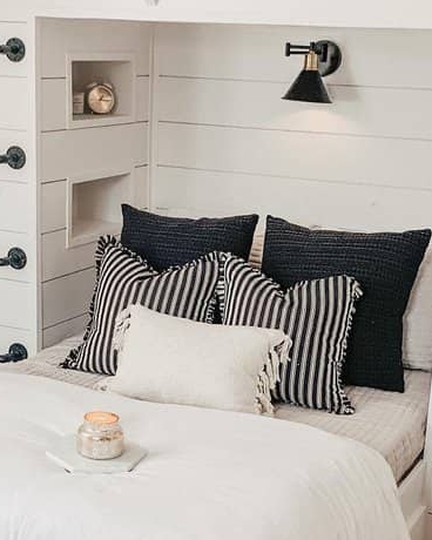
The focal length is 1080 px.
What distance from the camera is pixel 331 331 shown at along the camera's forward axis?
3058 mm

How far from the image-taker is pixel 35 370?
3171mm

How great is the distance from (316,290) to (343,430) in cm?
44

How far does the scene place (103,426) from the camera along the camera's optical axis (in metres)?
2.40

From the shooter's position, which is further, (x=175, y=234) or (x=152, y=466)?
(x=175, y=234)

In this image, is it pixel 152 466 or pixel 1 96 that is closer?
pixel 152 466

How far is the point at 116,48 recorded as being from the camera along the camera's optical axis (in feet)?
12.3

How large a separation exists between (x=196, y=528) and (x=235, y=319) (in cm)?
107

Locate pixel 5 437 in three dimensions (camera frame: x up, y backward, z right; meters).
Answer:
(-0.39, -2.51, -0.49)

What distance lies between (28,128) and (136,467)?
1.41m

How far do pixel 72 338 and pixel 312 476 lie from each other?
1.37 m

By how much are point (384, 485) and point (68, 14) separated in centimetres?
170

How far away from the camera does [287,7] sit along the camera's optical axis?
3004mm

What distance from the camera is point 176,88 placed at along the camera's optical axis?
3.94m

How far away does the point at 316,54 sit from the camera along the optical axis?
3.51m

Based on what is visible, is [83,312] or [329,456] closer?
[329,456]

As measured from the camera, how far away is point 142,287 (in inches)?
127

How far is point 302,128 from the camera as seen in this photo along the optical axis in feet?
12.2

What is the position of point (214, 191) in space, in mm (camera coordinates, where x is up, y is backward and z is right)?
(280, -3924, -7)

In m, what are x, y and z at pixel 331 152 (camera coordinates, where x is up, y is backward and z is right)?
(0.40, -3.70, 0.39)

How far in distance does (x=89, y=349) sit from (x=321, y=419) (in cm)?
72
